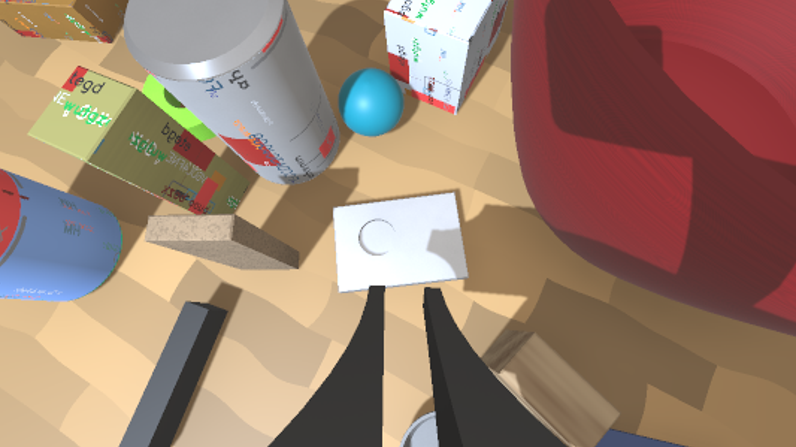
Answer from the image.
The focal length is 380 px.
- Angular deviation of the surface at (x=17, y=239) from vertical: 0 deg
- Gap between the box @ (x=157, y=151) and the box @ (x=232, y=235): 2.2 cm
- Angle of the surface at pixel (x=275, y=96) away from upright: 0 deg
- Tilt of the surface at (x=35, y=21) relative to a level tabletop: 90 deg
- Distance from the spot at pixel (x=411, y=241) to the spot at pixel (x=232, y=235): 10.8 cm
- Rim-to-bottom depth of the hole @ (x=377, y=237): 0.4 cm
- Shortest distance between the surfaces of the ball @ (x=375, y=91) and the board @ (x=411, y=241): 4.3 cm
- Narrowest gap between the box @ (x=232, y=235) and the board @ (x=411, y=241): 2.5 cm
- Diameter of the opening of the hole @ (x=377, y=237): 2.3 cm
